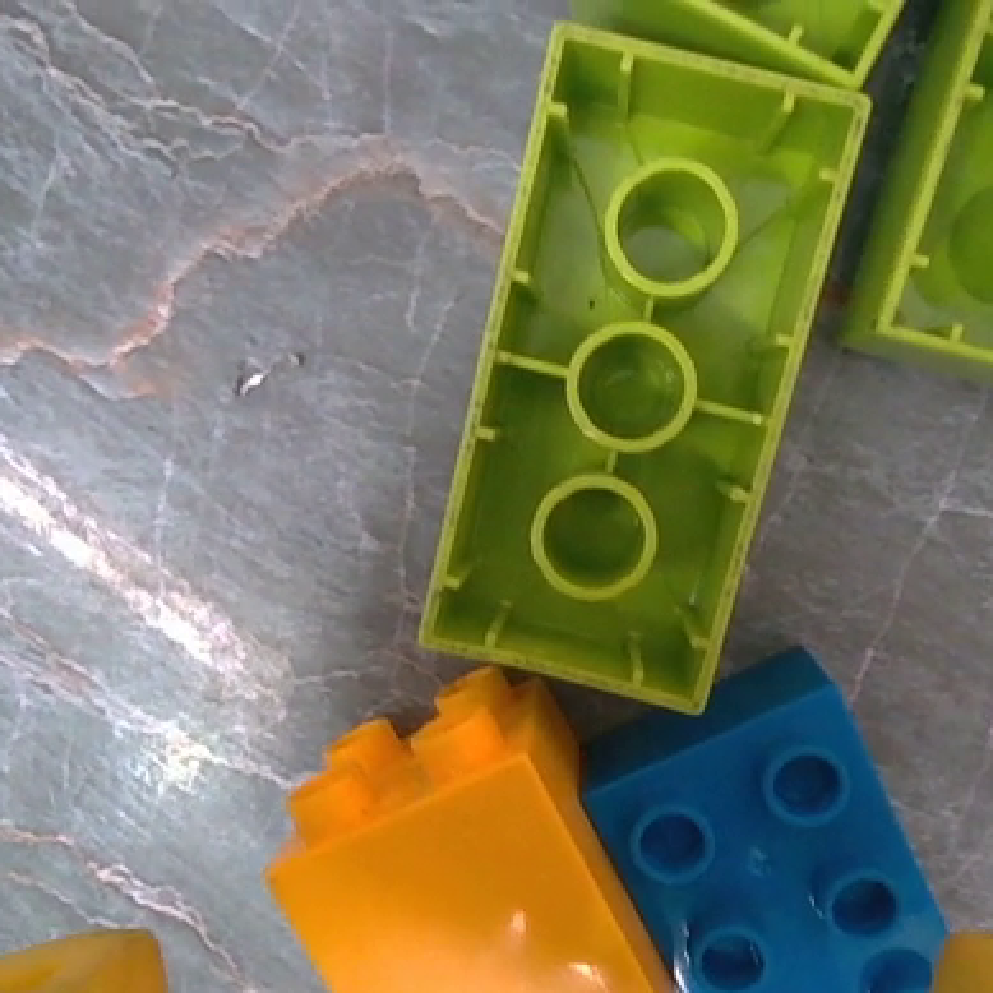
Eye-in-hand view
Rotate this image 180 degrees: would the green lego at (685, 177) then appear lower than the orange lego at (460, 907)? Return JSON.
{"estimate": "yes"}

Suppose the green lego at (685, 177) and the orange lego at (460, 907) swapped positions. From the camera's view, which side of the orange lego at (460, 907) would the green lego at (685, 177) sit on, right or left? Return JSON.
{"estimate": "left"}

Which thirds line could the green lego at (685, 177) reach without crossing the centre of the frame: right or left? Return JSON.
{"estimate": "right"}

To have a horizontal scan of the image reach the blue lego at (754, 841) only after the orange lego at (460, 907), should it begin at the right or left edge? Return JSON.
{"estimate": "left"}

